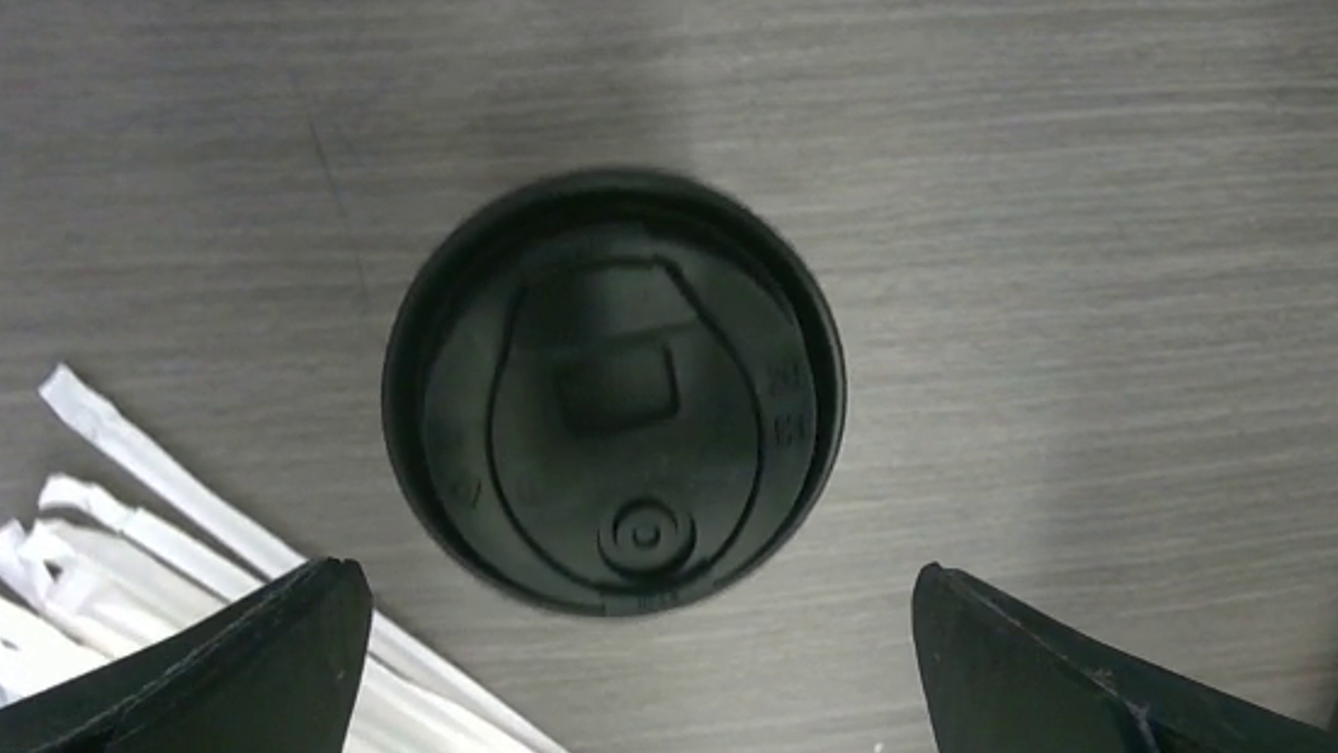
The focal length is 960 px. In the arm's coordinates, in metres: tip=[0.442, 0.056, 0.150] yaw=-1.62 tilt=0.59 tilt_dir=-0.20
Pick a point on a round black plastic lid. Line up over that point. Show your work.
Round black plastic lid: at (618, 389)
Where the gripper would land: (624, 520)
Offset right in the image ≈ -0.001 m
Offset up in the image ≈ 0.025 m
Image right, in the arm's axes = (cos(yaw), sin(yaw)) = (cos(-1.62), sin(-1.62)) = (-0.049, -0.999)
Image up, in the arm's axes = (-sin(yaw), cos(yaw)) = (0.999, -0.049)
Move = offset right * image right + offset up * image up = -0.001 * (-0.049, -0.999) + 0.025 * (0.999, -0.049) = (0.025, 0.000) m
Goal = tip + move = (0.442, 0.056) + (0.025, 0.000) = (0.467, 0.056) m
Distance to move = sqrt(0.025^2 + 0.000^2) = 0.025 m
Already lined up (within 0.02 m)? 0.025 >= 0.02, so no
